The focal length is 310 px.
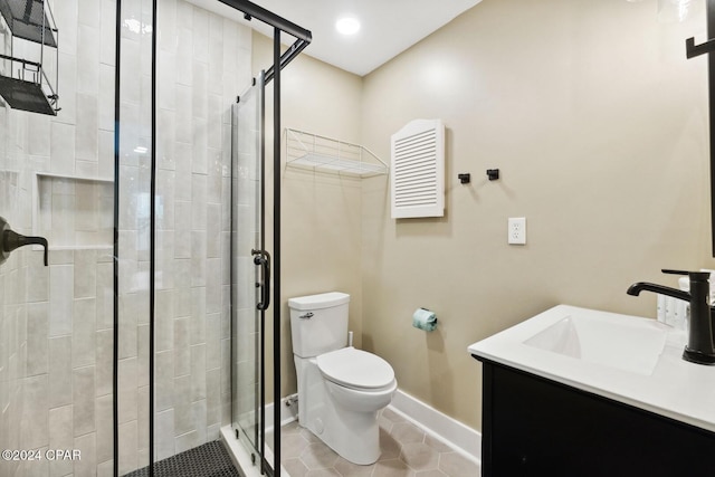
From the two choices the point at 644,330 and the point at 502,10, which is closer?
the point at 644,330

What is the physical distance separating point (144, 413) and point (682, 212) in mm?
2341

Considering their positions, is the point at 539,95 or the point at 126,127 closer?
the point at 126,127

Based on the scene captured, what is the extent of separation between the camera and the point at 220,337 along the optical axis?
1.73m

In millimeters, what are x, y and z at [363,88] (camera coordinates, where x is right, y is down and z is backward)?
(48, -1178, -2461)

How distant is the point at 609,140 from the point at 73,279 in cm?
234

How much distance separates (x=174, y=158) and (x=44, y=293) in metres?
0.79

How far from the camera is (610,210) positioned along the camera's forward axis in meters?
1.28

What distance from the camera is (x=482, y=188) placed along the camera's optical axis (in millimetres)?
1708

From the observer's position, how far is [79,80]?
1359 mm

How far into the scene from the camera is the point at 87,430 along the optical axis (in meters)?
1.37

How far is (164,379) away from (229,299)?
0.48 m

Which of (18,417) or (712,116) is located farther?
(18,417)

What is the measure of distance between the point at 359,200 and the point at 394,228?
0.42 meters

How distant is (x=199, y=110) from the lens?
65.7 inches

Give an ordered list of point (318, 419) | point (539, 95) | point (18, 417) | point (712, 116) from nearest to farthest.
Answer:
1. point (712, 116)
2. point (18, 417)
3. point (539, 95)
4. point (318, 419)

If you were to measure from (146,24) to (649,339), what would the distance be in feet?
7.33

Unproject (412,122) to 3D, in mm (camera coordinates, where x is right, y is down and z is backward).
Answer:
(356, -748, -2012)

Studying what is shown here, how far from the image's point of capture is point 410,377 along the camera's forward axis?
210 cm

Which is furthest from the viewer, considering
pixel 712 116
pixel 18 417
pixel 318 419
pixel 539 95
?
pixel 318 419

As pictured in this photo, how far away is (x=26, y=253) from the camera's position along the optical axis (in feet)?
3.96

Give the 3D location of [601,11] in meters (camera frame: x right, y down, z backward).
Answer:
(1.02, -0.95, -1.30)

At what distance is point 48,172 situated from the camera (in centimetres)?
129
